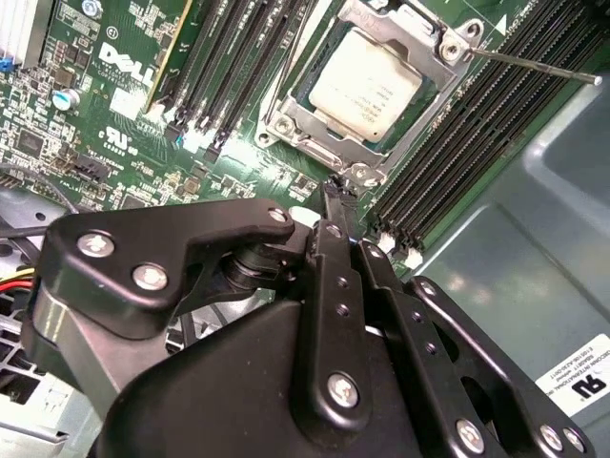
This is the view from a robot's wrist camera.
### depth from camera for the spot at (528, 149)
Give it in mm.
198 mm

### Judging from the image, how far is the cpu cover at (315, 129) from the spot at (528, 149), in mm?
114 mm

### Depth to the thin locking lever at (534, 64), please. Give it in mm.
132 mm

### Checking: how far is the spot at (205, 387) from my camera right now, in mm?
59 mm

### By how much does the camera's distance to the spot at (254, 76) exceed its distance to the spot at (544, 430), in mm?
97 mm

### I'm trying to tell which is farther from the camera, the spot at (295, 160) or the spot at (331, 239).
the spot at (295, 160)

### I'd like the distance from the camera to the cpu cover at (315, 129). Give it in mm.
186 mm

